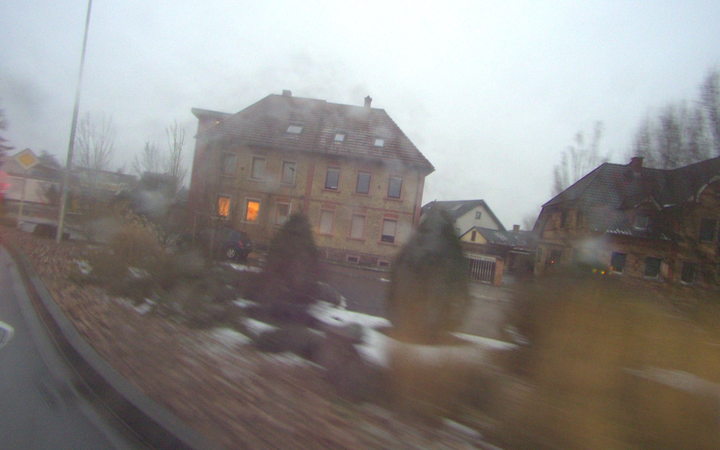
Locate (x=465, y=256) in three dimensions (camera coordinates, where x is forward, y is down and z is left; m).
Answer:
(6.84, 0.38, -1.92)

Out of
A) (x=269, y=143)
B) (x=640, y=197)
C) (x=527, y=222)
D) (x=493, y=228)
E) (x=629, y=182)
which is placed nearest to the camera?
(x=640, y=197)

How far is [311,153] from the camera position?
1036 inches

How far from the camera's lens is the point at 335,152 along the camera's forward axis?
25957 millimetres

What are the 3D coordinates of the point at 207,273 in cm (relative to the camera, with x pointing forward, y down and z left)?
(828, 84, 345)

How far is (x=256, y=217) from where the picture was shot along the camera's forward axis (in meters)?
26.8

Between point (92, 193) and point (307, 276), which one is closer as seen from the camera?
point (307, 276)

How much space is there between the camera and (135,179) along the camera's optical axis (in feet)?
43.6

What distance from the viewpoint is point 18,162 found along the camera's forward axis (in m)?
13.4

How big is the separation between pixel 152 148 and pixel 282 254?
8.50 m

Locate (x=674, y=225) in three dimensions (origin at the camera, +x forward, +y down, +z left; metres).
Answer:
(7.74, -0.18, -6.54)

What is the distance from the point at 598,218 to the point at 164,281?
10803 mm

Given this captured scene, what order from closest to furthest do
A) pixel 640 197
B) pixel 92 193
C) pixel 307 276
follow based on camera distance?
pixel 307 276 → pixel 640 197 → pixel 92 193

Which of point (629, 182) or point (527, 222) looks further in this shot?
point (527, 222)

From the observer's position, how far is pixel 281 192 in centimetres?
2654

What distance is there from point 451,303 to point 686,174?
7.33 metres

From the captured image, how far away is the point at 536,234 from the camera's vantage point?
1206 cm

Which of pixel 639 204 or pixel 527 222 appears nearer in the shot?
pixel 639 204

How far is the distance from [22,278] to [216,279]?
3.27 m

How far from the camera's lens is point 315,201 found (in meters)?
26.3

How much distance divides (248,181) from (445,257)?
891 inches

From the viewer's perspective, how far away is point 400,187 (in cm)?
2601

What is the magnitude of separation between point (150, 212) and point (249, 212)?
58.6 ft
